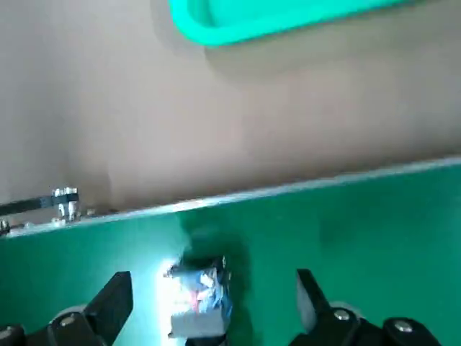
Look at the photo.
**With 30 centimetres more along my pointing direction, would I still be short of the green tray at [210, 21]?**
no

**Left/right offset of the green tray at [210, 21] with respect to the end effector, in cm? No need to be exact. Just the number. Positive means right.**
-1

